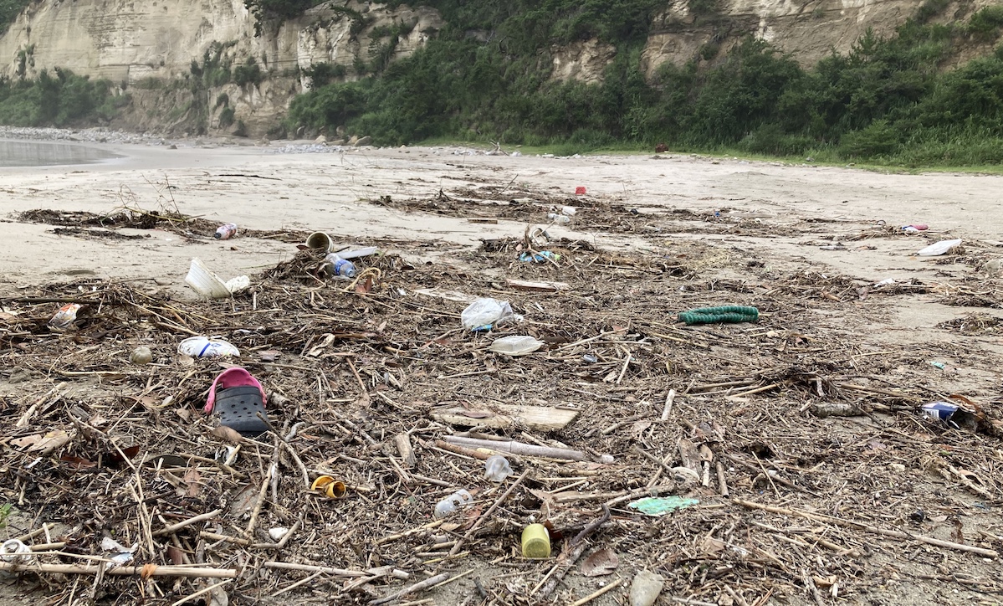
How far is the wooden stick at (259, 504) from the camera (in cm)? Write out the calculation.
Edge pixels: (273, 462), (248, 535)
Physical size ≈ 22.9 cm
Apparent size = √((273 − 248)² + (535 − 462)²) = 77 px
Focal length ≈ 660 px
Depth = focal length × physical size ÷ apparent size = 660 × 22.9 ÷ 77 = 196.3 cm
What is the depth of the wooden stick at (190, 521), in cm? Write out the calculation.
Edge pixels: (152, 535), (221, 511)
Physical size ≈ 19.9 cm
Apparent size = √((221 − 152)² + (535 − 511)²) = 73 px
Depth = focal length × physical size ÷ apparent size = 660 × 19.9 ÷ 73 = 179.9 cm
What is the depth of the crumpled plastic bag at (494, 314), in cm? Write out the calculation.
Edge pixels: (460, 319), (510, 306)
Physical size ≈ 31.1 cm
Apparent size = √((510 − 460)² + (319 − 306)²) = 52 px
Depth = focal length × physical size ÷ apparent size = 660 × 31.1 ÷ 52 = 394.7 cm
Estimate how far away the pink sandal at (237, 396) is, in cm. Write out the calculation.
Edge pixels: (240, 367), (240, 433)
Physical size ≈ 24.9 cm
Apparent size = 433 − 367 = 66 px
Depth = focal length × physical size ÷ apparent size = 660 × 24.9 ÷ 66 = 249.0 cm
